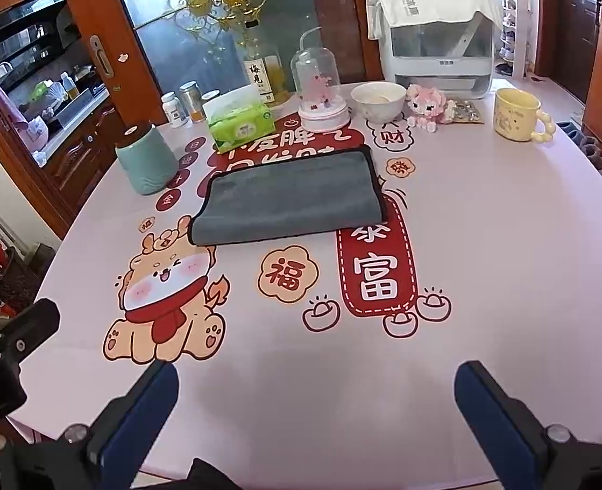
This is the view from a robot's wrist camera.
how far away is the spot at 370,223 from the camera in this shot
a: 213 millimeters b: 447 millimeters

b

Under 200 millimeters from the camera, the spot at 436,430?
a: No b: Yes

a

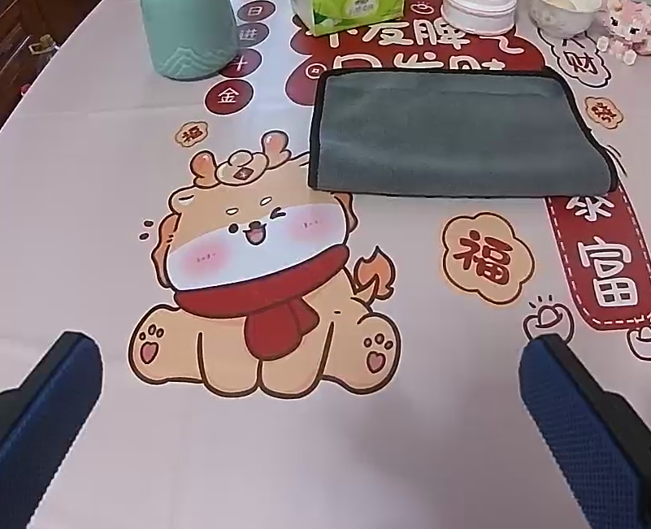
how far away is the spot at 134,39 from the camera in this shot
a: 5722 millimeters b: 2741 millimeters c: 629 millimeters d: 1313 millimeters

c

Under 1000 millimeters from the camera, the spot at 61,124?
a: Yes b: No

a

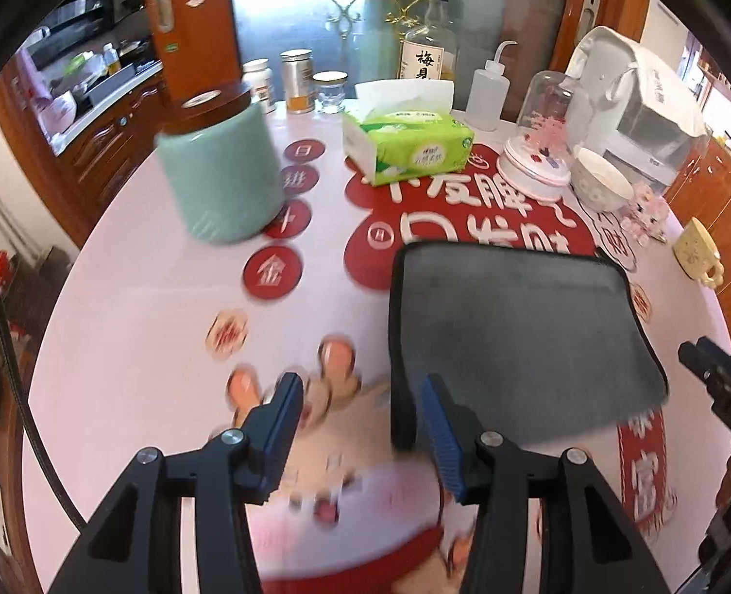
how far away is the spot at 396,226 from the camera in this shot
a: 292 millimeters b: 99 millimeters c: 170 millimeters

a

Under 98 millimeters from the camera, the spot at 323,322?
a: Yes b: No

b

